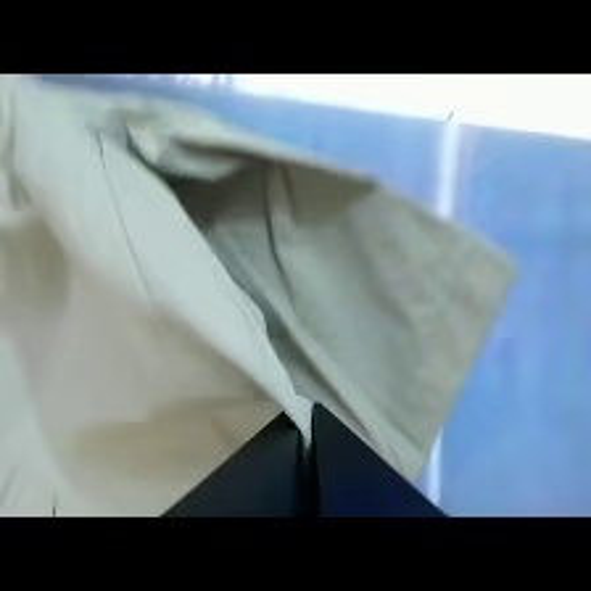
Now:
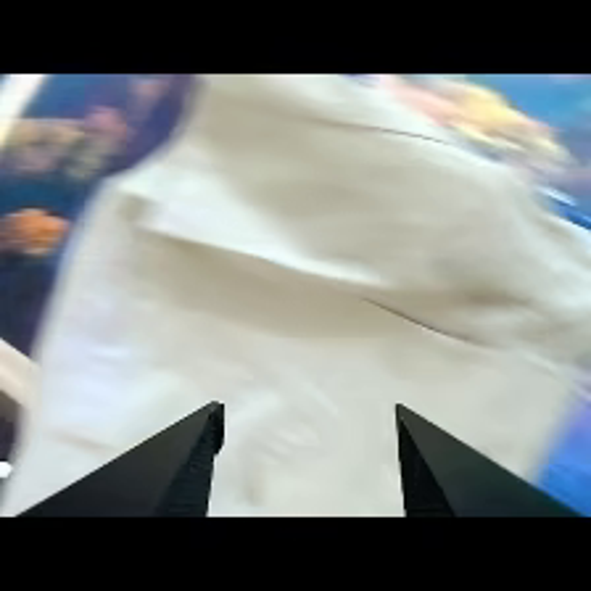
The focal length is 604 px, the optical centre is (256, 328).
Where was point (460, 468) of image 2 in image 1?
on the gripper
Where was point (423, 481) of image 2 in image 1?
on the gripper
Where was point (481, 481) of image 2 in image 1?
on the gripper
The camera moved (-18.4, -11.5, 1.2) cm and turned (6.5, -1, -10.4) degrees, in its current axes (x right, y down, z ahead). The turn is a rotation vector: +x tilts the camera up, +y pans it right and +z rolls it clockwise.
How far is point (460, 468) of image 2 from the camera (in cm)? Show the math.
Match in image 1: it moves with the camera, so can't triangulate
Estimated depth ~ 12.2 cm
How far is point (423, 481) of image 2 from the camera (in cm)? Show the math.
Match in image 1: it moves with the camera, so can't triangulate
Estimated depth ~ 13.6 cm
